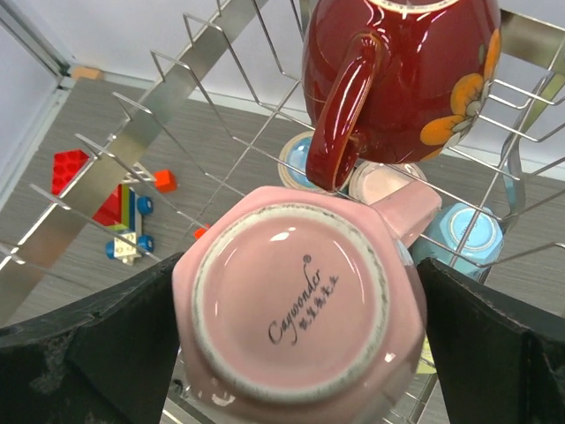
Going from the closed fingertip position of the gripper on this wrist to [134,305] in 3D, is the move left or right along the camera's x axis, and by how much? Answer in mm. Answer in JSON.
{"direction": "left", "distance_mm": 47}

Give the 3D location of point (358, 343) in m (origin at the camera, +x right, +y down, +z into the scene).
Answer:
(0.018, 0.031, 0.088)

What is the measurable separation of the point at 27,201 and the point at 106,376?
2.223 feet

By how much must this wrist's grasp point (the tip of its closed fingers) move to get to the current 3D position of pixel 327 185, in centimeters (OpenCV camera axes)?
(1.5, -3.4, 4.5)

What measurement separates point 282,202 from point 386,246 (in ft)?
0.097

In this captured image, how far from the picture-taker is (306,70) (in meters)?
0.210

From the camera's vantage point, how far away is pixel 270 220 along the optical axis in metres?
0.099

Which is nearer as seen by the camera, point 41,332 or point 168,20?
point 41,332

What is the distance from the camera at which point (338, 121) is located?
17.5 centimetres

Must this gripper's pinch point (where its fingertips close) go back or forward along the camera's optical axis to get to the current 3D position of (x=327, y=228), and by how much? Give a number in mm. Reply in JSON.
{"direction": "back", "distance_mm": 52}

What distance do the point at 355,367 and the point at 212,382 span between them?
34 millimetres

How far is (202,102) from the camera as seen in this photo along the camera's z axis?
676mm

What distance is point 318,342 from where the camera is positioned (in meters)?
0.090

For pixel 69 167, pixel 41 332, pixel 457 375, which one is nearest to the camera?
pixel 41 332

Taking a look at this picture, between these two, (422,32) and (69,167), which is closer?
(422,32)

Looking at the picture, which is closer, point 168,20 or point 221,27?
point 221,27

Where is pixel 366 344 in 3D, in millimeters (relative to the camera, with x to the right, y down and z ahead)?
(20, 31, 88)

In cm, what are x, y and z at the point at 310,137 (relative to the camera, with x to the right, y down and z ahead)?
(3.3, -8.5, 43.7)

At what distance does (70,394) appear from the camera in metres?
0.077

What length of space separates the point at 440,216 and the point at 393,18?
0.278m

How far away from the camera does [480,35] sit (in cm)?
16.7

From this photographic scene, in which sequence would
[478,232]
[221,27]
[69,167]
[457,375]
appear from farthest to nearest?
[69,167]
[478,232]
[221,27]
[457,375]

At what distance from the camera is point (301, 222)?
9.8 cm

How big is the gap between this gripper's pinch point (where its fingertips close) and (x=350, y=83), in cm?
8.4

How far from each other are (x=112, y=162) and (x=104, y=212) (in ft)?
1.028

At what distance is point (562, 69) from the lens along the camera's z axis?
0.722 ft

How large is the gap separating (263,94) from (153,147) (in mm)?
205
